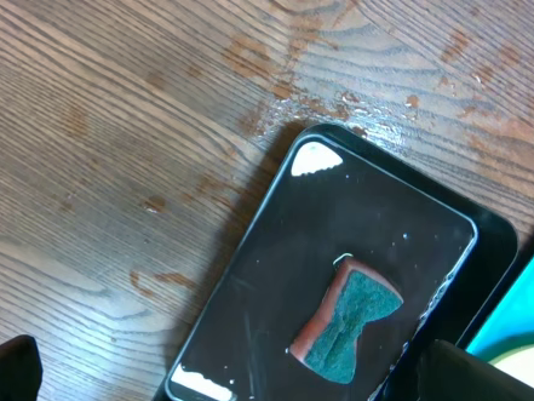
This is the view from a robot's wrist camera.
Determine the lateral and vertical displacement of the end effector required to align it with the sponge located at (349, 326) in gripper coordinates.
100 mm right / 155 mm down
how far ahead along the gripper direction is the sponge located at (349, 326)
188 mm
